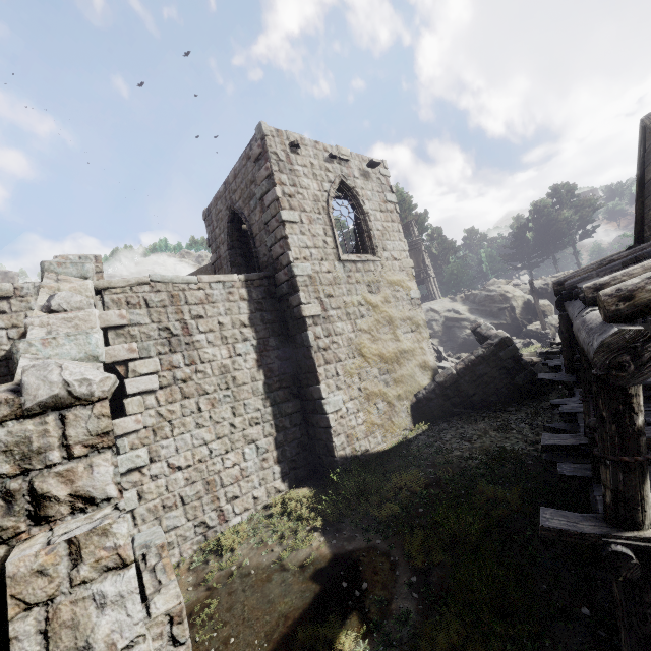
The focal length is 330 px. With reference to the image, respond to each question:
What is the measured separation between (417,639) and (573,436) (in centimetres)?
431

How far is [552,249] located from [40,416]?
2041 inches

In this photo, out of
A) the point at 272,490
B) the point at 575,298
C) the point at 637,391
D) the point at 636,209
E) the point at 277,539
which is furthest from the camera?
the point at 636,209

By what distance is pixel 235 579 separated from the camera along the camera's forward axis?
6.80 meters

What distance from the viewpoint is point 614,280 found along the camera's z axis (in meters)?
5.37

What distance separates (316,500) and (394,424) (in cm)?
372

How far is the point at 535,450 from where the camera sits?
8.70 meters

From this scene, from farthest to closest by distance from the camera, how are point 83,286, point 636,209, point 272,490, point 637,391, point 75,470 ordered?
point 636,209 > point 272,490 > point 83,286 > point 637,391 > point 75,470

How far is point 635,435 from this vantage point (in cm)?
361

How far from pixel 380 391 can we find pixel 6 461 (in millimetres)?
9458

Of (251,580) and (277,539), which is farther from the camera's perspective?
(277,539)

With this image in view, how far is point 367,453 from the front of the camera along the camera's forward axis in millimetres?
10094

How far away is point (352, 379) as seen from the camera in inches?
406

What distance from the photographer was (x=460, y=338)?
85.8 ft

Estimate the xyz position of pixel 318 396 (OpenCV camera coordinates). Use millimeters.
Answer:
(-194, 2075, 9555)

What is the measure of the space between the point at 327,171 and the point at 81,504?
1148 centimetres

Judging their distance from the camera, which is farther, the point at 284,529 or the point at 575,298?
the point at 284,529

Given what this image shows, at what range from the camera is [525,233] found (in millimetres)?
43344

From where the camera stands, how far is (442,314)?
27.5 metres

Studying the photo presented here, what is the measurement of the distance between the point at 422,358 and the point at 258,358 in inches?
255

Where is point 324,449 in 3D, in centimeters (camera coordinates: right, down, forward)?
(-2, 370, 973)

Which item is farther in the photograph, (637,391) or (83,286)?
(83,286)

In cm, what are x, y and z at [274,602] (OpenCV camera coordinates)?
(-95, 514, 604)
